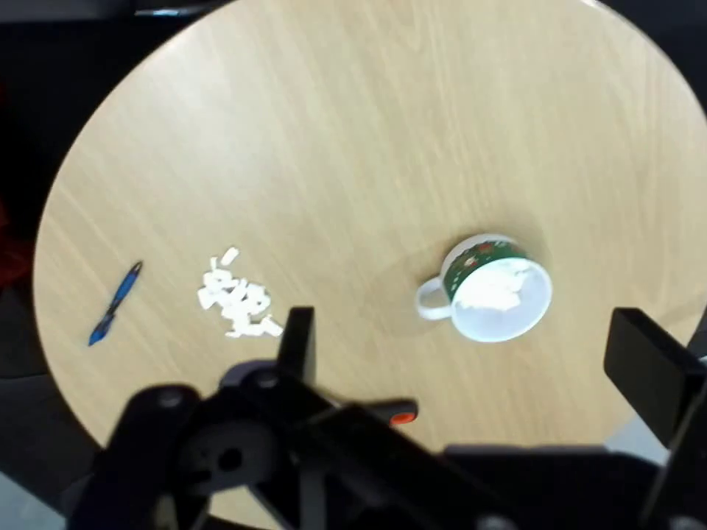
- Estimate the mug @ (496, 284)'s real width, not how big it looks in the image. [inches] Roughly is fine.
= 5
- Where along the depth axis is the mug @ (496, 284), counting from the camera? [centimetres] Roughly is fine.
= 66
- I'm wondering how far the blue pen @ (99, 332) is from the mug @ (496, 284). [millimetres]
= 489
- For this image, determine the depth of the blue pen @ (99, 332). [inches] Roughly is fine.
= 26
